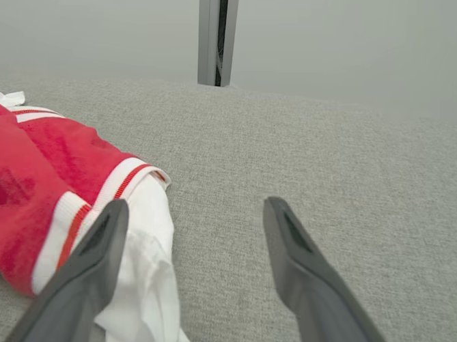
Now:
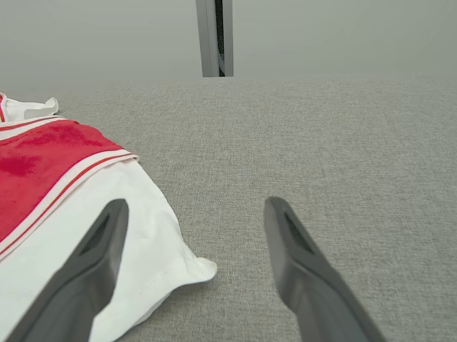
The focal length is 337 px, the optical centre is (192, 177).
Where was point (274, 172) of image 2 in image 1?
[244, 218]
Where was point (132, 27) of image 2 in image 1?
[128, 16]
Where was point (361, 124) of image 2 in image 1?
[352, 170]
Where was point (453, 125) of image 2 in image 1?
[453, 185]
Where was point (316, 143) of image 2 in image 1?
[298, 186]
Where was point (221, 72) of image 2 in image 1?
[218, 77]
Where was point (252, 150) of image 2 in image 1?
[224, 185]
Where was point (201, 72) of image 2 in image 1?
[196, 74]
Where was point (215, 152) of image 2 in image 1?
[182, 182]
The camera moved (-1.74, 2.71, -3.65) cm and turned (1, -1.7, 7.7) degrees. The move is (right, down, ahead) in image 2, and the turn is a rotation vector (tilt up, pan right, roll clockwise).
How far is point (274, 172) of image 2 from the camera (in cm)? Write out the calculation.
Match in image 1: (244, 218)
Lens distortion: small
Without the rotation = (244, 218) rotated by (-1, 1.7, -7.7) degrees = (260, 216)
Disparity in y = 216 - 172 = 44 px
Pixels from centre = 216 - 177 = 39 px
Depth = (focal length * move down - pixels from centre * move ahead) / disparity = (337 * 2.71 - 39 * (-3.65)) / 44 = (913.27 - (-142.35)) / 44 = 1055.62 / 44 = 24.0 cm
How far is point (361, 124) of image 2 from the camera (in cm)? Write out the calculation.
Match in image 1: (352, 170)
Lens distortion: small
Without the rotation = (352, 170) rotated by (-1, 1.7, -7.7) degrees = (362, 153)
Disparity in y = 153 - 124 = 29 px
Pixels from centre = 153 - 177 = -24 px
Depth = (focal length * move down - pixels from centre * move ahead) / disparity = (337 * 2.71 - (-24) * (-3.65)) / 29 = (913.27 - 87.6) / 29 = 825.67 / 29 = 28.5 cm
